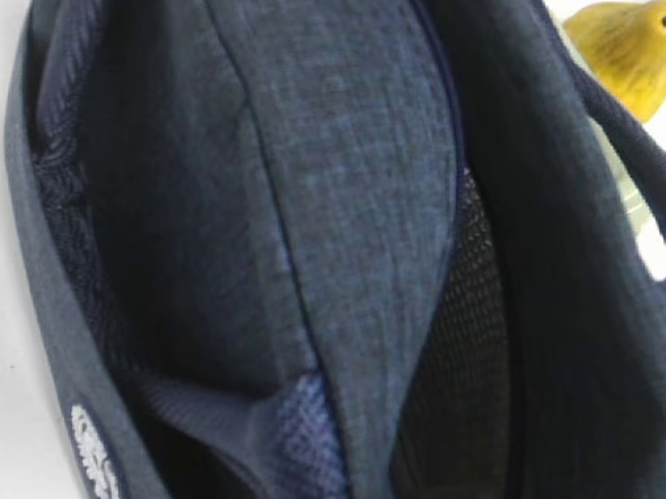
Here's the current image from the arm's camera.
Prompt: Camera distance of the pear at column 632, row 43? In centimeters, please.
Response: about 31.0 cm

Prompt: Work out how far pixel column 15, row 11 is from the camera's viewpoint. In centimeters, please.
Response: about 32.2 cm

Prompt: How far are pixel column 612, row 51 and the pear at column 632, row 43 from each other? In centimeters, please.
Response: about 1.1 cm

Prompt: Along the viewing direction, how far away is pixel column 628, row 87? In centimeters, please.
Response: about 32.2 cm

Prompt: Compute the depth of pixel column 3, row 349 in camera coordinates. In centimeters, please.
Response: about 29.0 cm

